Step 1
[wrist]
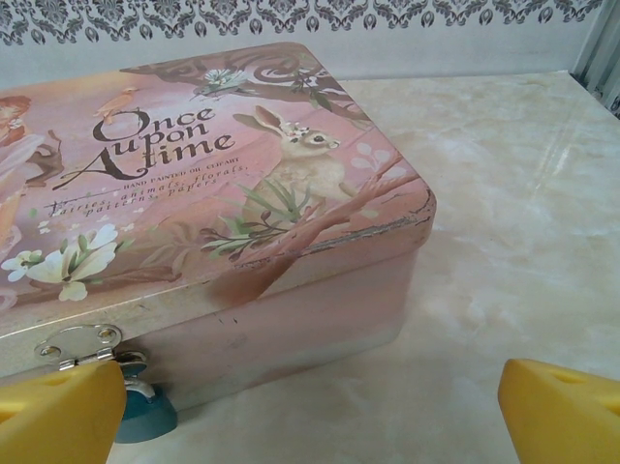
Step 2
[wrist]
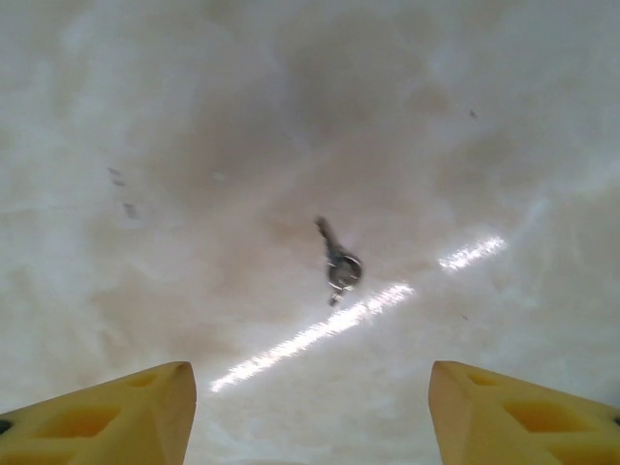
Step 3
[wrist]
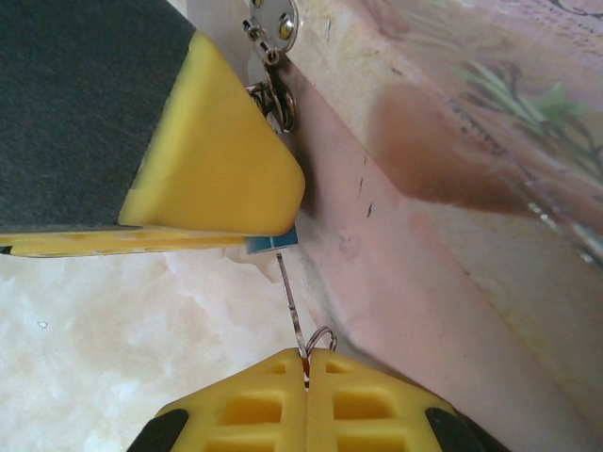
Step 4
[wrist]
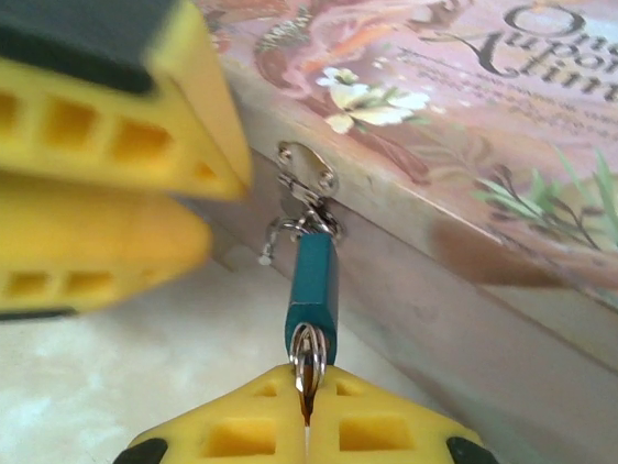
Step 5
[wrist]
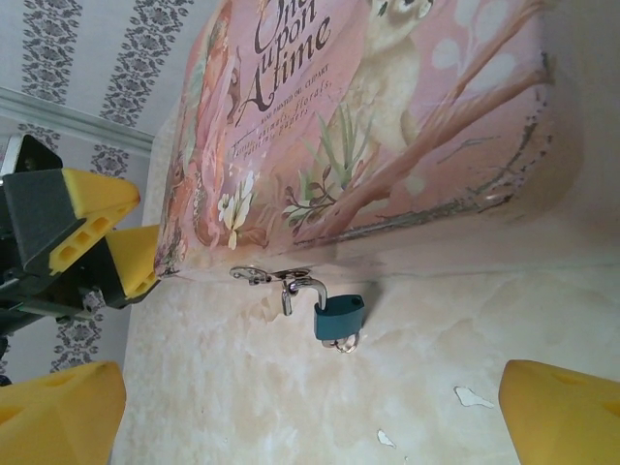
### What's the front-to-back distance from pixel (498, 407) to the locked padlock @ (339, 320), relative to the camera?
approx. 47mm

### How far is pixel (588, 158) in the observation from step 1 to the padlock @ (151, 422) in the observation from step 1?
approx. 332mm

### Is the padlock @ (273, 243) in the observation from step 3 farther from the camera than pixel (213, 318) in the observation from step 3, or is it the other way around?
pixel (213, 318) in the observation from step 3

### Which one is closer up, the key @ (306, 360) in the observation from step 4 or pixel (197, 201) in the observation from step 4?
the key @ (306, 360) in the observation from step 4

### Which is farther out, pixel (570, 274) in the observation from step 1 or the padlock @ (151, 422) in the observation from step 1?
pixel (570, 274) in the observation from step 1

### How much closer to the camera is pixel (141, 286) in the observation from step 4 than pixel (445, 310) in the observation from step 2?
42mm

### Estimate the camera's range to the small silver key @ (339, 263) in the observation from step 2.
approx. 150mm

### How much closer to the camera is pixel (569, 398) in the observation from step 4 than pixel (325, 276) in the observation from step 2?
53mm

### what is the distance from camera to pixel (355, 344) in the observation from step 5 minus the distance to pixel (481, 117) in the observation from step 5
approx. 136mm

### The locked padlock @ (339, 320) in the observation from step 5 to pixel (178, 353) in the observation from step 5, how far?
approx. 318mm

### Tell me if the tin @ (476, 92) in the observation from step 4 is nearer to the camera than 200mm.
yes

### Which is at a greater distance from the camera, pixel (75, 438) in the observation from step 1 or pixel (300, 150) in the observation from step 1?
pixel (300, 150) in the observation from step 1

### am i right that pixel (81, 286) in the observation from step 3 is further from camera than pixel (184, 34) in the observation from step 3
yes

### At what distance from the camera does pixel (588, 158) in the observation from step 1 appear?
approx. 285mm

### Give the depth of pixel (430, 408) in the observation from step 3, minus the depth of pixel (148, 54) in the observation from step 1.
-354mm

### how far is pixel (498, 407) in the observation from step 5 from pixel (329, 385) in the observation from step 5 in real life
approx. 100mm

